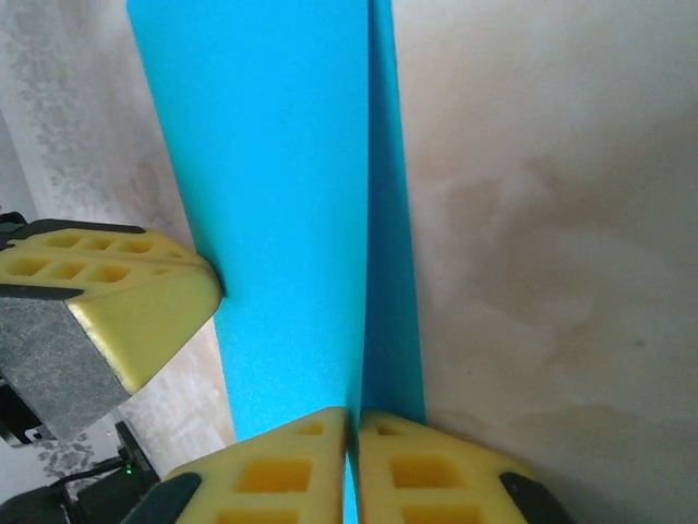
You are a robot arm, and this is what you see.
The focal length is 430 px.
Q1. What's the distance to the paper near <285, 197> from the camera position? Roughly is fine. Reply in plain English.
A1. I'd estimate 97 mm.

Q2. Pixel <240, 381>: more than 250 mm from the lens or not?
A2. Nope.

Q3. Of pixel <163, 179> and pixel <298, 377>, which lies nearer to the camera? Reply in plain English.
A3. pixel <298, 377>

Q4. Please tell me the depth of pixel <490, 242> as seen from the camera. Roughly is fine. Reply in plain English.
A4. Roughly 61 mm.

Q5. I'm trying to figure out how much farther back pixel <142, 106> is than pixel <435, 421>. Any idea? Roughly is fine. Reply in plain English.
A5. Pixel <142, 106> sits 68 mm further back.

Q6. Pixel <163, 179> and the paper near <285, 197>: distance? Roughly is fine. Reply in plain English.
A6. ~82 mm

